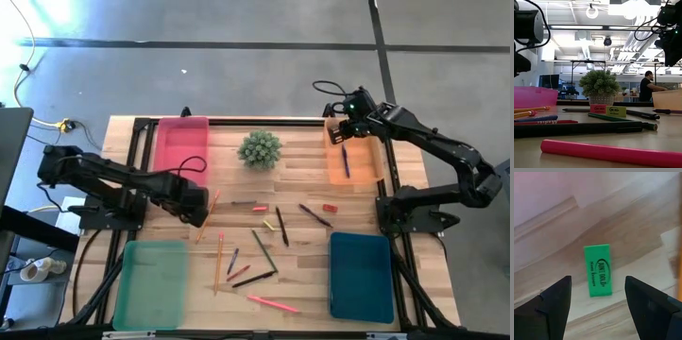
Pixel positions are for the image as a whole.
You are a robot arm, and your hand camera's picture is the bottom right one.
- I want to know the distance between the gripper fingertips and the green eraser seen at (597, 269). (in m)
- That's about 0.022 m.
